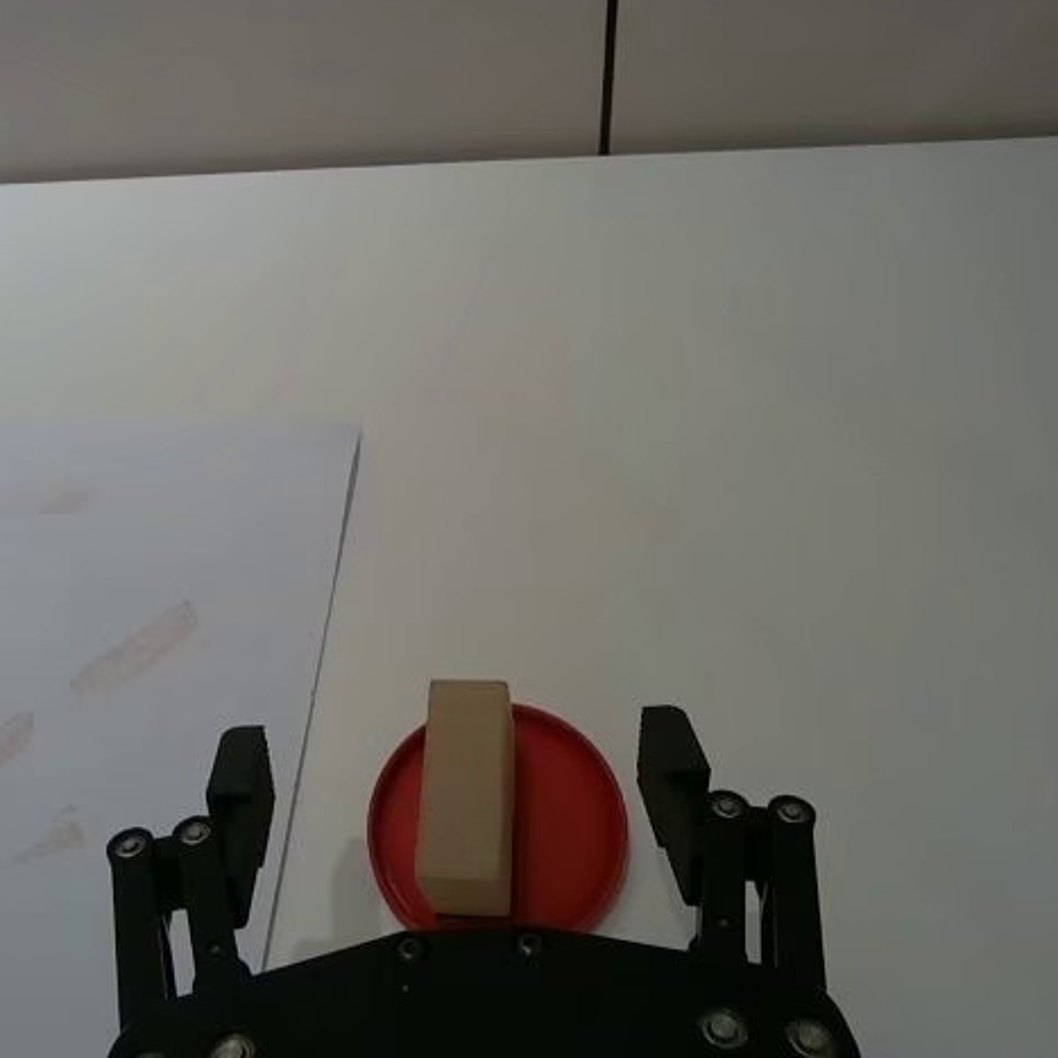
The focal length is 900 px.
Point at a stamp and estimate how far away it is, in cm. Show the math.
Position in the image: (470, 796)
Endpoints: (421, 797), (514, 800)
Apparent span = √((514 − 421)² + (800 − 797)²) = 93 px
Actual span ≈ 2.0 cm
Distance from the camera = focal length × actual span / apparent span = 900 × 2.0 / 93 = 19.4 cm
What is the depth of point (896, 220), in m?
0.367
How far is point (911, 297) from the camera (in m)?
0.343
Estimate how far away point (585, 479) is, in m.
0.304
